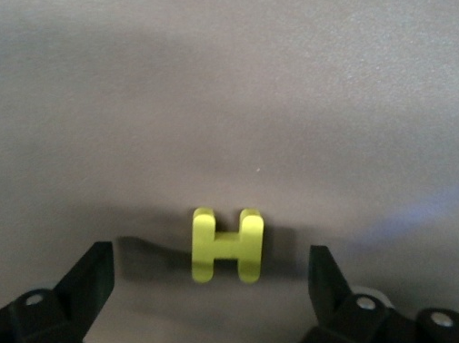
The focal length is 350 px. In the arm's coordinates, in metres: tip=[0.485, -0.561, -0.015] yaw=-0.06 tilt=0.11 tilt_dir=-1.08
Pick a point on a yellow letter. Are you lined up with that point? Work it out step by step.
Yellow letter: at (211, 245)
Spot straight below the gripper: (211, 263)
Offset right in the image ~ 0.000 m
Offset up in the image ~ 0.018 m
Image right, in the arm's axes = (cos(yaw), sin(yaw)) = (cos(-0.06), sin(-0.06)) = (0.998, -0.060)
Image up, in the arm's axes = (-sin(yaw), cos(yaw)) = (0.060, 0.998)
Move = offset right * image right + offset up * image up = 0.000 * (0.998, -0.060) + 0.018 * (0.060, 0.998) = (0.001, 0.018) m
Target = tip + move = (0.485, -0.561) + (0.001, 0.018) = (0.486, -0.543) m
Length of the move = sqrt(0.001**2 + 0.018**2) = 0.018 m
Lined up (within 0.02 m)? 0.018 < 0.02, so yes
